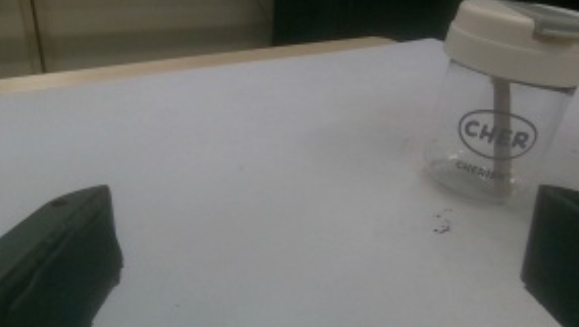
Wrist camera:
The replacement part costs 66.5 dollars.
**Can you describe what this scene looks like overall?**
A pale tabletop fills most of the view, with a clear lidded drink container standing on it toward the right. Two dark gripper fingers reach in from the lower left and lower right. The image is dim and a little blurry, with a dark area and a beige surface in the background.

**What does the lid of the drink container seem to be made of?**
Plastic

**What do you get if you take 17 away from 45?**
Taking 17 away from 45 leaves 28.

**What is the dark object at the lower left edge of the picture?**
A gripper finger

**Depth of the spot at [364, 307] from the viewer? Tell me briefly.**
Maybe 201 millimeters.

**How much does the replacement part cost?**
66.5 dollars

